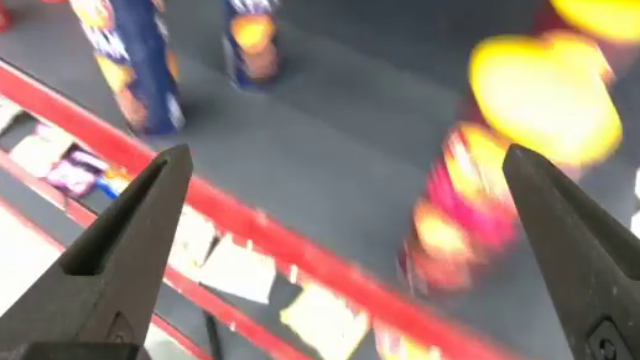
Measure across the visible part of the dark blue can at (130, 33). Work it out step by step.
Actual size ≈ 6.1 cm
Opposite edges: (95, 47), (161, 21)
Size in pixels = √((161 - 95)² + (47 - 21)²) = 71 px
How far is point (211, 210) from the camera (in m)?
0.422
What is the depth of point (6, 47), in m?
0.545
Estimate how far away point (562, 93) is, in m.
0.195
